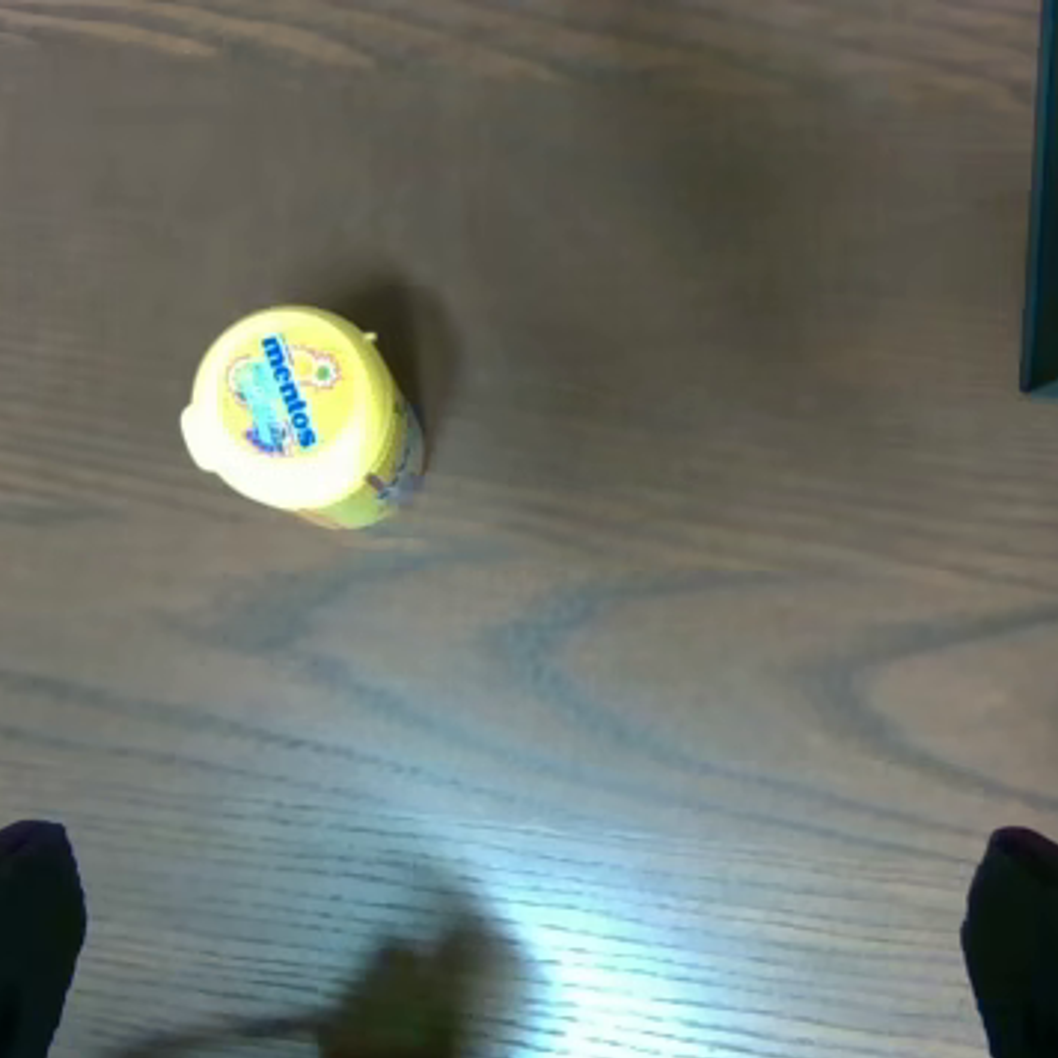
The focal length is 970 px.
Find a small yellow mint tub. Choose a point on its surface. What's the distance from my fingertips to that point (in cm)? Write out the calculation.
Where the fingertips would meet: pixel (506, 878), depth ≈ 9.5 cm
Small yellow mint tub: pixel (301, 426), depth ≈ 26.1 cm
Forward = object depth - fingertip depth = 26.1 - 9.5 = 16.6 cm
Right of the fingertips ≈ -5.7 cm
Down from the fingertips ≈ -6.3 cm
Total distance = sqrt(forward^2 + right^2 + down^2) = sqrt(16.6^2 + (-5.7)^2 + (-6.3)^2) = 18.6 cm
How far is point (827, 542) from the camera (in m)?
0.345
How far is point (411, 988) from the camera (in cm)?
33.6
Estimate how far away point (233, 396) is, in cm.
26.2
